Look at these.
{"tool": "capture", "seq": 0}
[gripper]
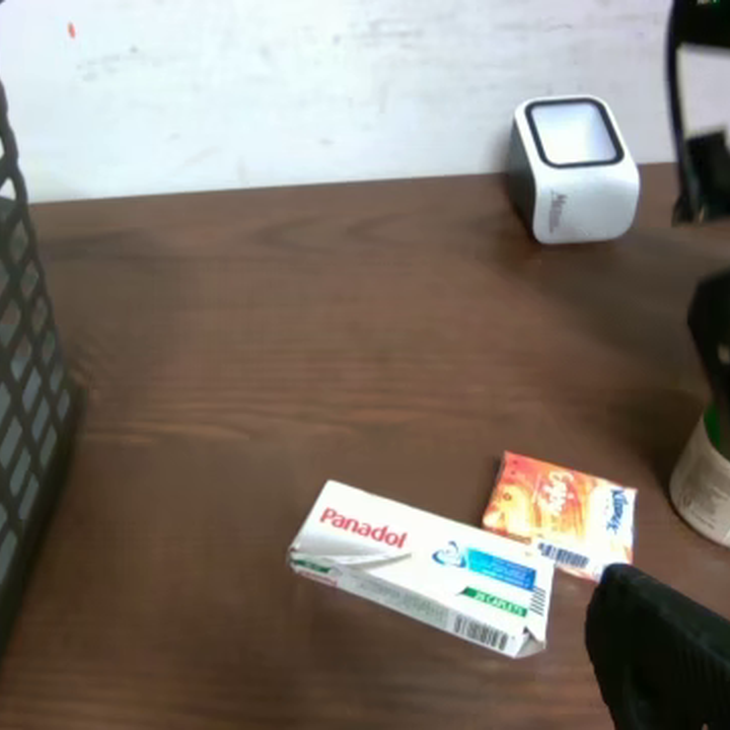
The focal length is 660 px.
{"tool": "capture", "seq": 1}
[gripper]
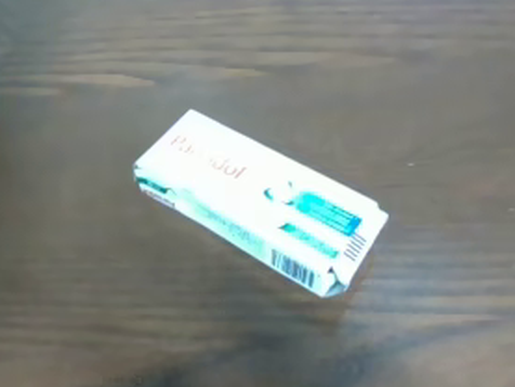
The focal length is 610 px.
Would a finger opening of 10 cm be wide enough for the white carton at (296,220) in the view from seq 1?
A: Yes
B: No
A
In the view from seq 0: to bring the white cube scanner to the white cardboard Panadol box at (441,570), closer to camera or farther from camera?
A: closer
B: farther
A
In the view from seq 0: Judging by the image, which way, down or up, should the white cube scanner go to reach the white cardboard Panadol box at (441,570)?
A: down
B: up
A
